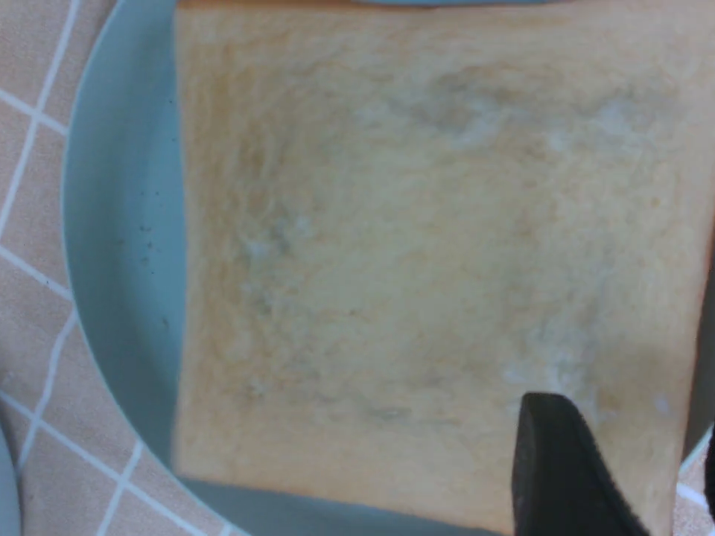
Does the photo show a mint plate? (yes/no)
Answer: Yes
Could you estimate how far pixel 478,503 is from the camera in cm? Digits only.
Answer: 15.0
Next: pixel 156,247 or pixel 460,318, which is closer to the camera?
Answer: pixel 460,318
